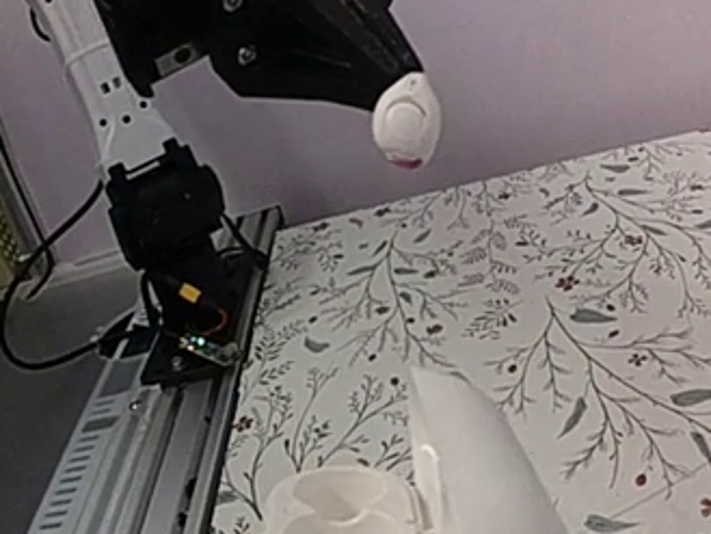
greater camera distance (pixel x=353, y=385, pixel x=91, y=161) - Pixel x=91, y=161
sensor-to-pixel x=275, y=139 distance - 79 cm
pixel x=234, y=199 range from camera - 82 cm
pixel x=20, y=156 range from camera - 79 cm
pixel x=465, y=481 observed depth - 8 cm
pixel x=467, y=336 camera range - 50 cm
pixel x=467, y=336 to pixel x=275, y=139 dist - 38 cm
